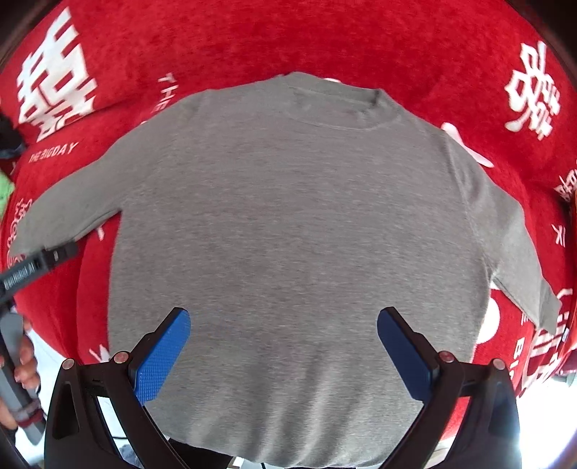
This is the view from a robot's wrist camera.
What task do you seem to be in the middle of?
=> I seem to be handling a garment that is laid out flat, possibly to fold it.
Estimate the distance from the camera to the spot at (215, 176).
=> The depth is 7.8 inches.
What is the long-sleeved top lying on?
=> It is lying on a red cloth printed with white characters and lettering.
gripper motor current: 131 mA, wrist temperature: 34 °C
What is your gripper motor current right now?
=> My gripper motor current is 131 mA.
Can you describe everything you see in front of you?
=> A plain grey long-sleeved top is spread out over a red fabric with white printed characters and letters. Two dark gripper fingers, with blue pads on their inner faces, reach in from the bottom corners. At the left edge, a hand is holding a dark grey and black device.
Camera distance of the plain grey knit sweater at (289, 231)?
=> It's roughly 7.4 inches from the lens.
